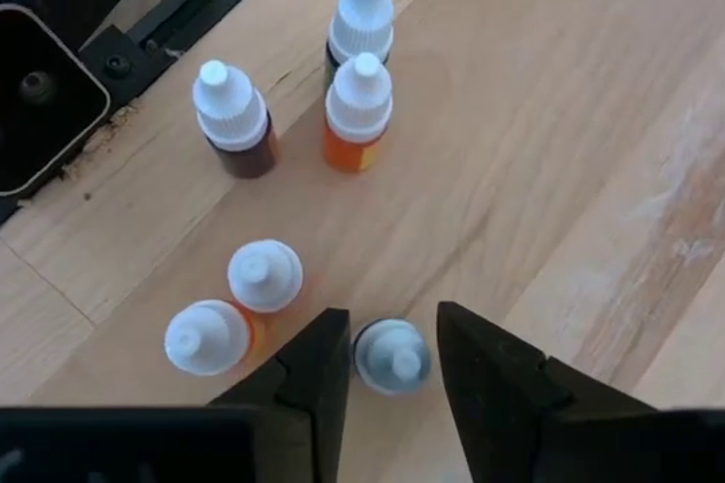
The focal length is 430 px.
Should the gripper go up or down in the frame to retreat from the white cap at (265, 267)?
down
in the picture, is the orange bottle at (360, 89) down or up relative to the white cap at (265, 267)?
up
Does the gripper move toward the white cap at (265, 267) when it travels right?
No.
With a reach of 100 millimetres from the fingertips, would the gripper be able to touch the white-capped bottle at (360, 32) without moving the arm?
Yes.
